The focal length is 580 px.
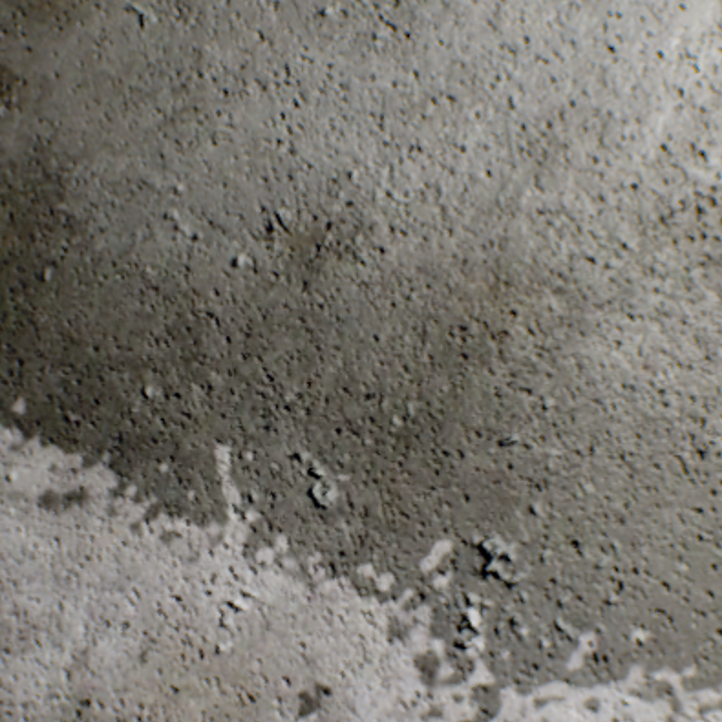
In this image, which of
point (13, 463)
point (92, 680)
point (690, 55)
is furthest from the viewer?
point (690, 55)

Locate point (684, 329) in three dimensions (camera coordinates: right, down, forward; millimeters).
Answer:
(351, -27, 703)

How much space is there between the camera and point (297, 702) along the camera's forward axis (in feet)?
1.97

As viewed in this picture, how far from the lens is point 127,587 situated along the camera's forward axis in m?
0.61

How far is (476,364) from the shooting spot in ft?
2.24

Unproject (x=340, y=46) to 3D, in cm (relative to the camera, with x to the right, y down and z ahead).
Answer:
(-3, -35, 73)

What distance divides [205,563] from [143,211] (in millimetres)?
415

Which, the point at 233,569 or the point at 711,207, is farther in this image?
the point at 711,207

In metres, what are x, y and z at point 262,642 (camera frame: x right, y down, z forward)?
(-0.11, 0.32, 0.61)

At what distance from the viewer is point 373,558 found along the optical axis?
0.64 metres

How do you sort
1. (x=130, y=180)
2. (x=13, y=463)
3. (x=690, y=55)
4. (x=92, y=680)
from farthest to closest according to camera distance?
1. (x=690, y=55)
2. (x=130, y=180)
3. (x=13, y=463)
4. (x=92, y=680)

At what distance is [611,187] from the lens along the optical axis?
0.72m

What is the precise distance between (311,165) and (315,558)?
17.7 inches

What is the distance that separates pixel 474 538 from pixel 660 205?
1.38 ft

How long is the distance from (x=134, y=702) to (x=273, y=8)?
807mm

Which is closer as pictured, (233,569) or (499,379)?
(233,569)

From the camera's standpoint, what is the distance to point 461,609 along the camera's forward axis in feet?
2.08

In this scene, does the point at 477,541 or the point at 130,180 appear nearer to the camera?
the point at 477,541

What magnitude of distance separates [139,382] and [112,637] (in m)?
0.29

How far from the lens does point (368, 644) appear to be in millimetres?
618

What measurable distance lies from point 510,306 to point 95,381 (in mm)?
481

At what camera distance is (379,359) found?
68cm

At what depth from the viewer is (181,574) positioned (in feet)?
2.03
